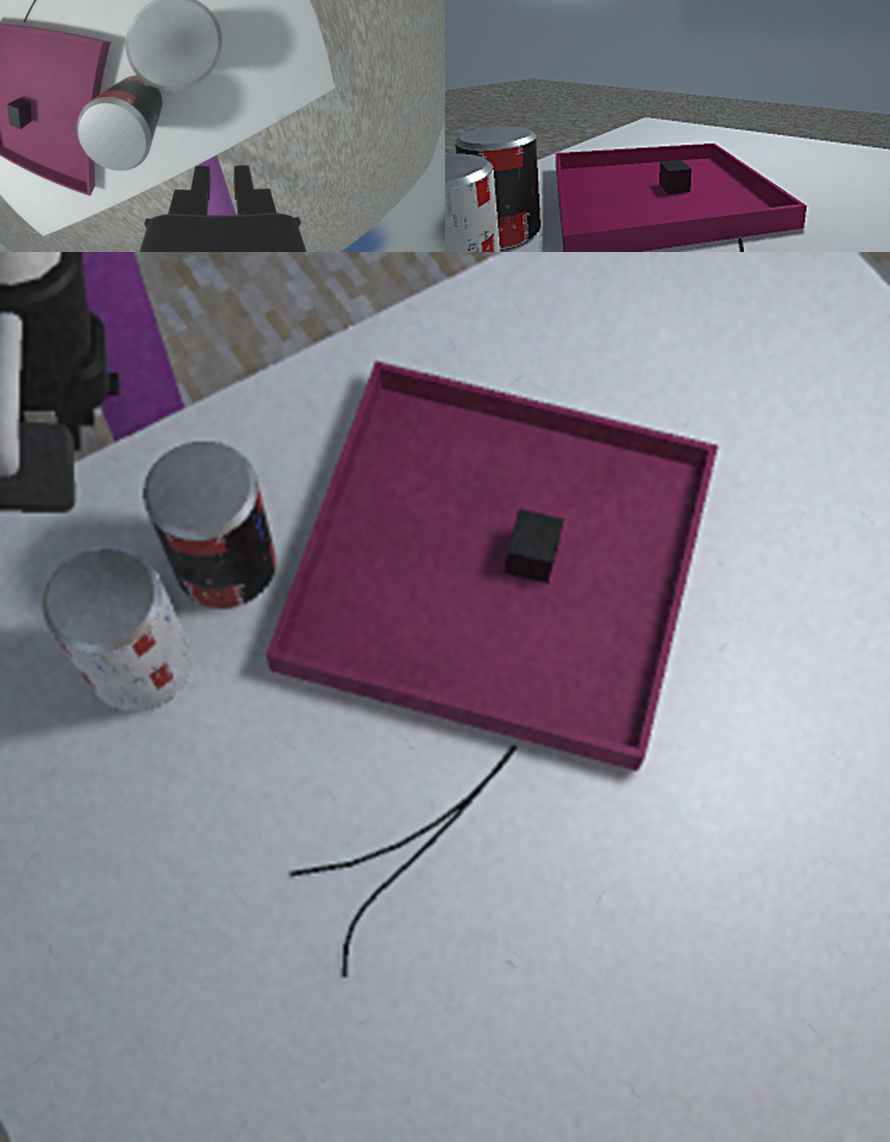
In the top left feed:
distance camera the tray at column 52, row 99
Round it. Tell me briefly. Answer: Around 20cm.
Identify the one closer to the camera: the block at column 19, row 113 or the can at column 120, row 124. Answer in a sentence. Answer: The nearer one is the can.
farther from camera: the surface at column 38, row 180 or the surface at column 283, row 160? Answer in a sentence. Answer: I think the surface at column 283, row 160.
